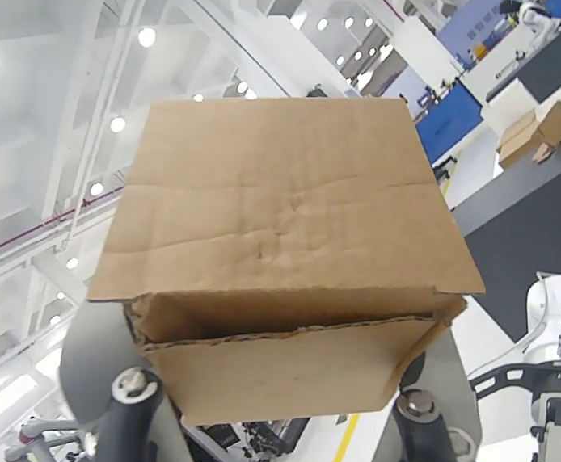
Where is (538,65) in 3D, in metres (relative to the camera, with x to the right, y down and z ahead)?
(2.156, -1.381, 3.420)

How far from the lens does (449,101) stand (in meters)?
7.266

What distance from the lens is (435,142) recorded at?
7.546m

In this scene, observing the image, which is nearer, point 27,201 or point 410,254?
point 410,254

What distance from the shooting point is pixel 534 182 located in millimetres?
1067

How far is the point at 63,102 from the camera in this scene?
502.4cm

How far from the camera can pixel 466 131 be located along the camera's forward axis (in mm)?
7253

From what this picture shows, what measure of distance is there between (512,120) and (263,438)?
2.874 metres

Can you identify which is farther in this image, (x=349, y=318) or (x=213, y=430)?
(x=213, y=430)

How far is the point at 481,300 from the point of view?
1188 mm

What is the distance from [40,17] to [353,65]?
514.6cm

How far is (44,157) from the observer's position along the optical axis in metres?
5.431

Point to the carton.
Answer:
(277, 231)

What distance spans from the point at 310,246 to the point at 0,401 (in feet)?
25.843

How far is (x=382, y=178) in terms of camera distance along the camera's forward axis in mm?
112

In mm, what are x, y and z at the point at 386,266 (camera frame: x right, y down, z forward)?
(24, 8, 89)

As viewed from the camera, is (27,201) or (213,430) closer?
(213,430)

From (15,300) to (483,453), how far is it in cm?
728.0
